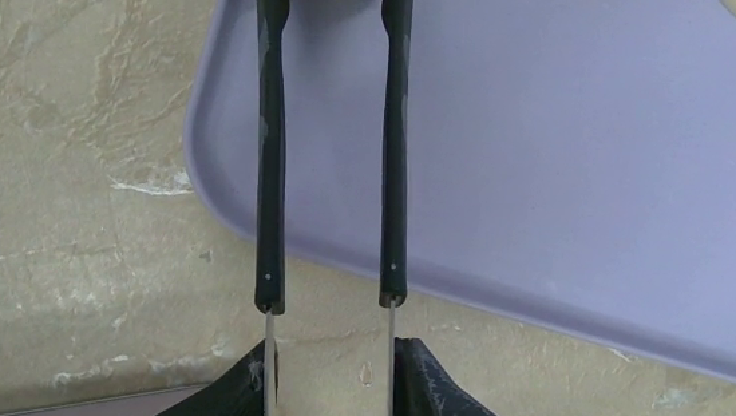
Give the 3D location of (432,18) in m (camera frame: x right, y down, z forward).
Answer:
(0.022, -0.064, 0.201)

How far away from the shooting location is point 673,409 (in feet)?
0.780

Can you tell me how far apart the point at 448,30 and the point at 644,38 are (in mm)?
75

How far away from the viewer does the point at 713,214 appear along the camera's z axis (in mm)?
228

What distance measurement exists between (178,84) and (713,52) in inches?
7.74

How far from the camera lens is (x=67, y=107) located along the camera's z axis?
0.186 m

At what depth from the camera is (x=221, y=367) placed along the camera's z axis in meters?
0.202

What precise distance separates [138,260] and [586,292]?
0.545 feet

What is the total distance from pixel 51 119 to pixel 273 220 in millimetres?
102

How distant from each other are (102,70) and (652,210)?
0.669 ft

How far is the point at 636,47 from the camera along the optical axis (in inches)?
8.47

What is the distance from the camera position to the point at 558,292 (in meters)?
0.219

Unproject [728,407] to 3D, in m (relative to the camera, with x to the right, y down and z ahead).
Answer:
(0.159, 0.088, 0.243)

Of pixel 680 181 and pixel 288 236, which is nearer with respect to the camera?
pixel 288 236

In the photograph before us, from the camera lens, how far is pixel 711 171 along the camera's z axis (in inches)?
8.90

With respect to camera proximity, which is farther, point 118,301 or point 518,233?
point 518,233

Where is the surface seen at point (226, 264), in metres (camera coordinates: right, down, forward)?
(-0.049, 0.020, 0.199)

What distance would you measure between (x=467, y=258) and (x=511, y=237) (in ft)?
0.062

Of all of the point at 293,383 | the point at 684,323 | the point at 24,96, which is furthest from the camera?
the point at 684,323

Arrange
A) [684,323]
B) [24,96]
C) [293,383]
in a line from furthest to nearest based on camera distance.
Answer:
1. [684,323]
2. [293,383]
3. [24,96]

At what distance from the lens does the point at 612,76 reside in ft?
0.705

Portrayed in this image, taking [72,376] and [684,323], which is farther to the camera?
[684,323]

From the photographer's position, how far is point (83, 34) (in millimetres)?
185
